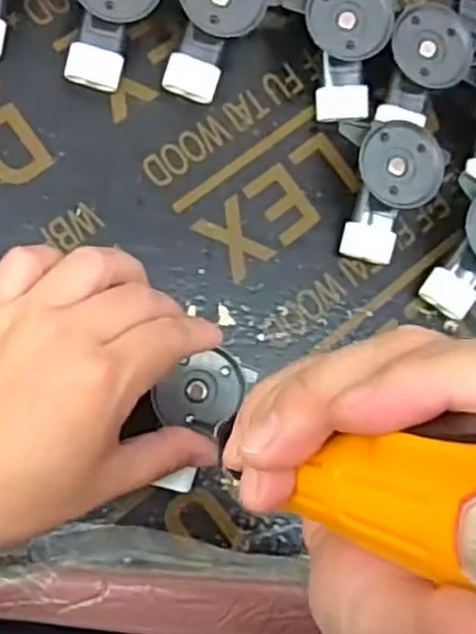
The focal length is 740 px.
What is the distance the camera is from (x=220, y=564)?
347mm

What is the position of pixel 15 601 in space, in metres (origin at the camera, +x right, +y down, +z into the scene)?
(-0.098, 0.125, 0.312)

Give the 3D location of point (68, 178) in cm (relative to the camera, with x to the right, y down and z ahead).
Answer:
(-8.3, -6.7, 35.0)

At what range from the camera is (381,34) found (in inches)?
14.98

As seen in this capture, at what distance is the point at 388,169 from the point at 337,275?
0.057 m

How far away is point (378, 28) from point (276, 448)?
0.863ft

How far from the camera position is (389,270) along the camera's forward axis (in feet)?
1.297

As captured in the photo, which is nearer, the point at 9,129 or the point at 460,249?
the point at 9,129

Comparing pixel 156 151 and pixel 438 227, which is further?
pixel 438 227

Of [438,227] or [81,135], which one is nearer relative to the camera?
[81,135]

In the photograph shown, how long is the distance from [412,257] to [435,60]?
10.0 cm

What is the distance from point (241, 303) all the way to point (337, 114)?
110 millimetres

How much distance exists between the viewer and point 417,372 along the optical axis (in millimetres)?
178

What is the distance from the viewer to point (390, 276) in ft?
1.297

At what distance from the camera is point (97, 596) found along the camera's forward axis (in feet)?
1.050

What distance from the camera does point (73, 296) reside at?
28.3 centimetres

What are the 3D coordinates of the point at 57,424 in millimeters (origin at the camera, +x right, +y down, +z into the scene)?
(-64, 38, 255)

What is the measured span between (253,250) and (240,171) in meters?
0.041

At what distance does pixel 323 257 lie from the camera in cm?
38.6

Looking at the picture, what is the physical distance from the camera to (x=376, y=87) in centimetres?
39.8

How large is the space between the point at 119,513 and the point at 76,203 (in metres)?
0.148
